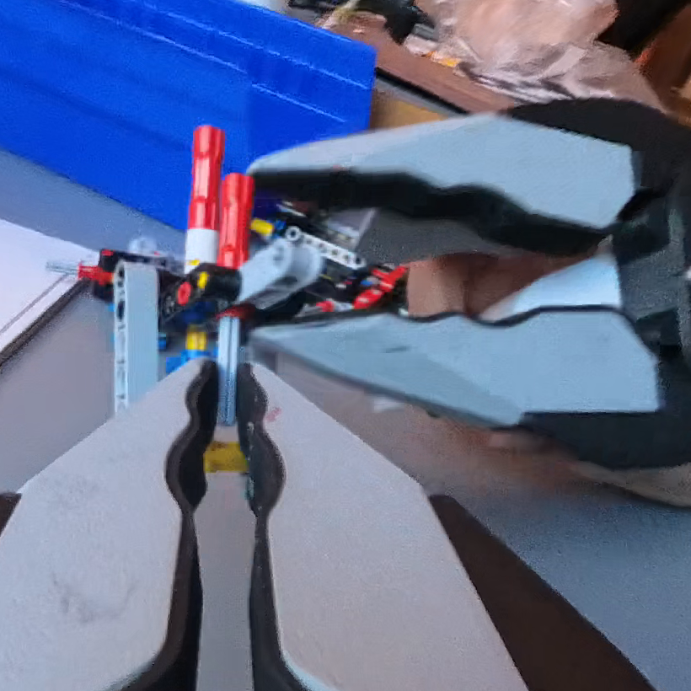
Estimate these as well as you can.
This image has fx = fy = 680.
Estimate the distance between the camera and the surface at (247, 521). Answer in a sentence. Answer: The z-distance from the camera to the surface at (247, 521) is 23.8 cm.
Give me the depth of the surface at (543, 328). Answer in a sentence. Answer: Relative to the camera, the surface at (543, 328) sits at a depth of 17.3 cm.
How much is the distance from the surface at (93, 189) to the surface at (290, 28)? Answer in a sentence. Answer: In the real scene, the surface at (93, 189) and the surface at (290, 28) are separated by 21.3 cm, point to point.
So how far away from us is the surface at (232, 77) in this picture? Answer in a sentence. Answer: Measured from the camera, the surface at (232, 77) is 36.3 cm away.
